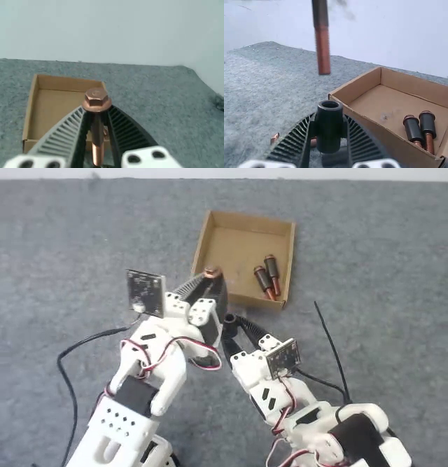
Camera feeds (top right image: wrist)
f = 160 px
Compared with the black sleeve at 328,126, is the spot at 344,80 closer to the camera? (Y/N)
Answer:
N.
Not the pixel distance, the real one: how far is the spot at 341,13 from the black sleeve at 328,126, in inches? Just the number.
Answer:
16.7
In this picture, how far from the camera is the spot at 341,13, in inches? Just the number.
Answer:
18.2
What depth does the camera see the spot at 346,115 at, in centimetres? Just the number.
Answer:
12.0
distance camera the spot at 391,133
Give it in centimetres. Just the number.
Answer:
17.4
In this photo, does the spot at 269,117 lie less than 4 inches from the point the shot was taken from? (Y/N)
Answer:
N.
